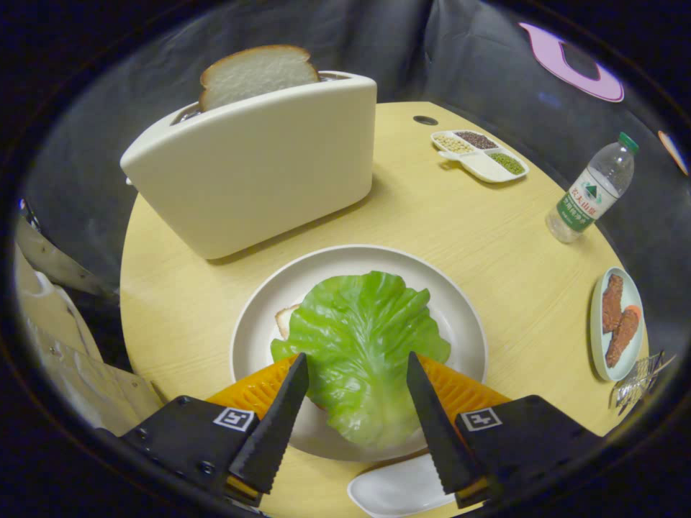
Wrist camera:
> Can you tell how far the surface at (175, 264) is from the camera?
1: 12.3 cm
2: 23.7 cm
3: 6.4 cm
2
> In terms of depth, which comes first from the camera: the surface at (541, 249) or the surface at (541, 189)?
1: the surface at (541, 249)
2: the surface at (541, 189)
1
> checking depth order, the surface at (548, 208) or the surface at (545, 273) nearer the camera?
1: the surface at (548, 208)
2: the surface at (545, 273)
2
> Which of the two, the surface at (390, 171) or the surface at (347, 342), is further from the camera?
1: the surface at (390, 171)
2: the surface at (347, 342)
1
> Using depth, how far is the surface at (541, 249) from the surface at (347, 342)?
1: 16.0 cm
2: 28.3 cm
2
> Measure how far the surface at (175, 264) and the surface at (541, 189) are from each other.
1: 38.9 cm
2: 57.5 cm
2
